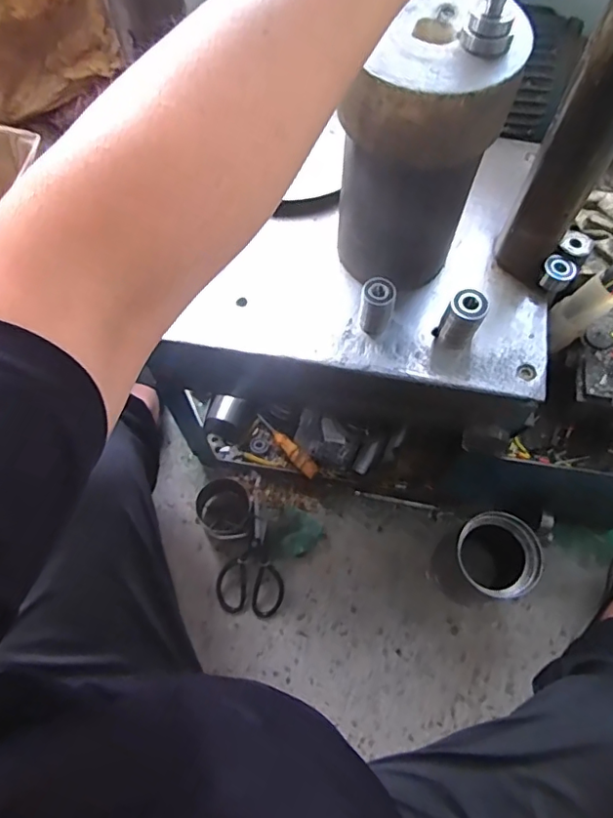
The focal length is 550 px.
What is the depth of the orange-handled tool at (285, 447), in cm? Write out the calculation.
Opposite edges: (258, 416), (318, 473)
Physical span across the view ≈ 14.7 cm
Apparent span = sqrt((318 - 258)^2 + (473 - 416)^2) = 83 px
Depth = focal length * physical span / apparent span = 550 * 14.7 / 83 = 97.4 cm
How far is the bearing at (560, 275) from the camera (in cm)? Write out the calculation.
Opposite edges: (565, 258), (548, 293)
Physical span across the view ≈ 4.5 cm
Apparent span = sqrt((565 - 548)^2 + (293 - 258)^2) = 39 px
Depth = focal length * physical span / apparent span = 550 * 4.5 / 39 = 63.5 cm
